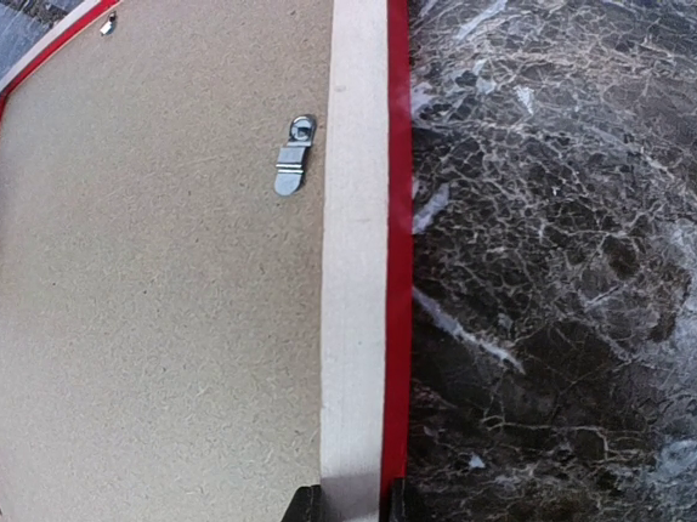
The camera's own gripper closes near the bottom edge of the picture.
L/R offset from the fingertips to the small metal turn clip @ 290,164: left 0.02 m
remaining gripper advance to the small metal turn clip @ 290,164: 0.06 m
